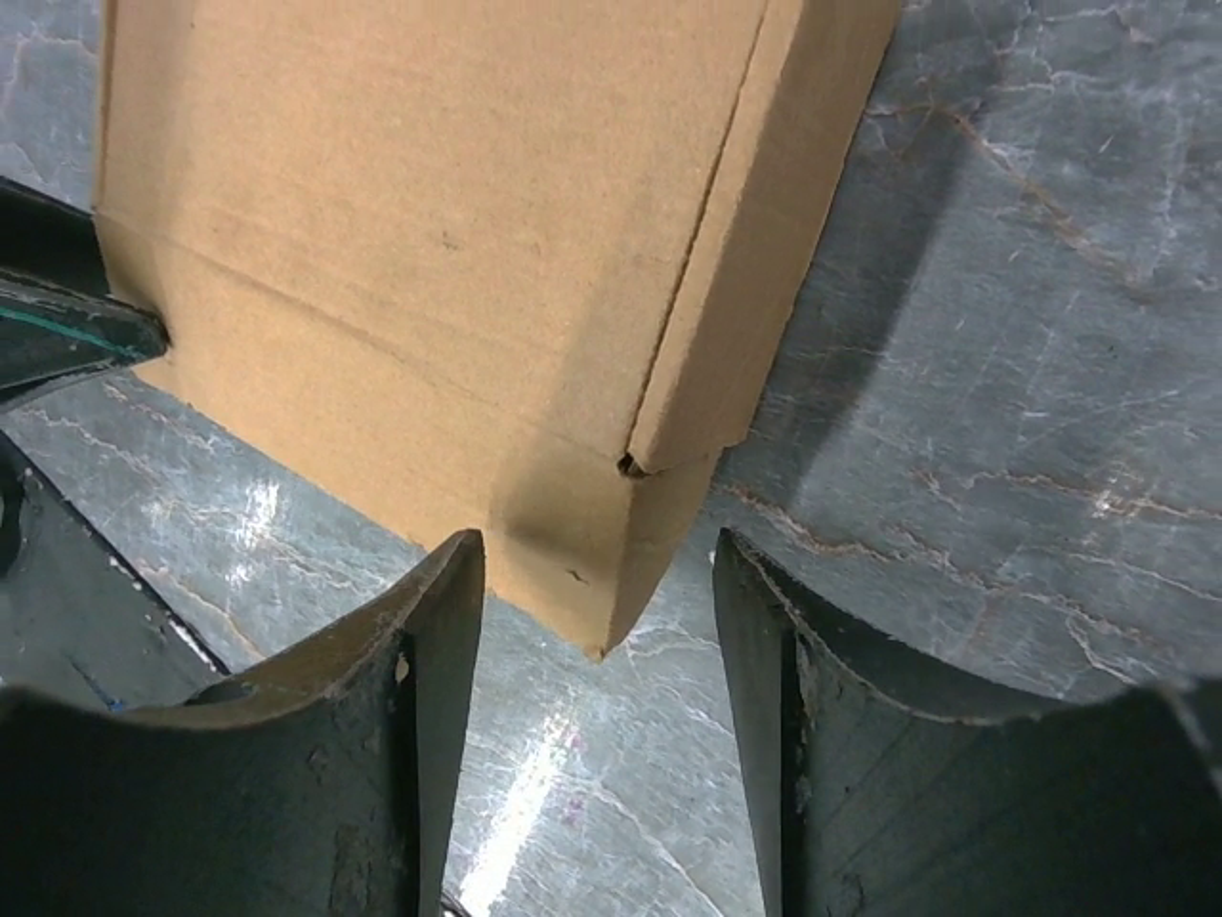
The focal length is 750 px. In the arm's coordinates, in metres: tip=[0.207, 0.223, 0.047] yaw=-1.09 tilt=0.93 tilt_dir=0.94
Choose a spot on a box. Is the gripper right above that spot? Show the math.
Box: pixel (472, 256)
Going straight down, the gripper lands at: (596, 551)
Offset right in the image ≈ -0.016 m
Offset up in the image ≈ 0.057 m
Image right, in the arm's axes = (cos(yaw), sin(yaw)) = (cos(-1.09), sin(-1.09)) = (0.462, -0.887)
Image up, in the arm's axes = (-sin(yaw), cos(yaw)) = (0.887, 0.462)
Move = offset right × image right + offset up × image up = -0.016 × (0.462, -0.887) + 0.057 × (0.887, 0.462) = (0.043, 0.041) m
New position = tip + move = (0.207, 0.223) + (0.043, 0.041) = (0.250, 0.264) m
Distance to move = √(0.043² + 0.041²) = 0.059 m
Lined up (within 0.02 m)? 0.059 ≥ 0.02, so no
